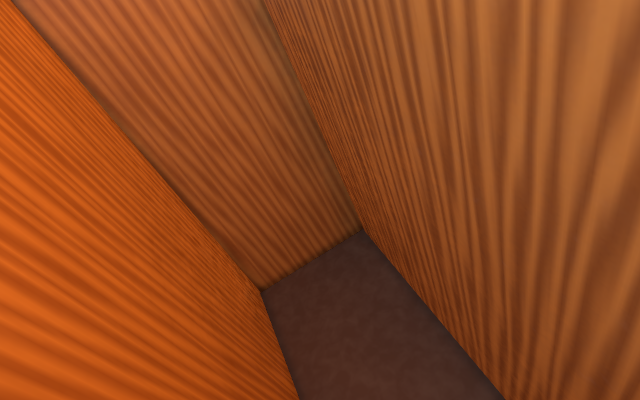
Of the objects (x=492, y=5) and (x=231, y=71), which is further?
(x=231, y=71)

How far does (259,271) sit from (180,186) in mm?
576

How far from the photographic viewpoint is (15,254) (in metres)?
0.465

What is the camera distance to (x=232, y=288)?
4.417ft

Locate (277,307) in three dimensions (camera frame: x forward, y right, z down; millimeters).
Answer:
(1666, -191, 483)

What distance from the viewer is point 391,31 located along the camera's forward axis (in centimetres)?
53.0

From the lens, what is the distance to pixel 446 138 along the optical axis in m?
0.556

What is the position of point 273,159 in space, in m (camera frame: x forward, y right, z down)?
(1.448, -0.182, -0.158)

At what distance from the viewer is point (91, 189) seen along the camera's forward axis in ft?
2.481

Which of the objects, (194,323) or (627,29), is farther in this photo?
(194,323)

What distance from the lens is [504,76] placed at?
0.377 metres

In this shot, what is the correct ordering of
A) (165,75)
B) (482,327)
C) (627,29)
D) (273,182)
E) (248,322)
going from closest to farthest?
1. (627,29)
2. (482,327)
3. (165,75)
4. (248,322)
5. (273,182)

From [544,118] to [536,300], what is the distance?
1.133ft

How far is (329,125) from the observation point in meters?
1.214

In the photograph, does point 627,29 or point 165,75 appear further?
point 165,75

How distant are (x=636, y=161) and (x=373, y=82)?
0.462 meters

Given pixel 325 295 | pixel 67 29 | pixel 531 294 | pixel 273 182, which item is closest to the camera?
pixel 531 294

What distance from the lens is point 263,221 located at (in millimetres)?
1583

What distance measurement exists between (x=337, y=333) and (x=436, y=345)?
0.380 m

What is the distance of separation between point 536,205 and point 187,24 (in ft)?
3.502

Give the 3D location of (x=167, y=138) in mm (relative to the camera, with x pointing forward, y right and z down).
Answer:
(1250, -514, -207)

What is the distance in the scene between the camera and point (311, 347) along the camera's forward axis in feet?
4.814

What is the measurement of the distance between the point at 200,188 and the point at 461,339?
1.046 m
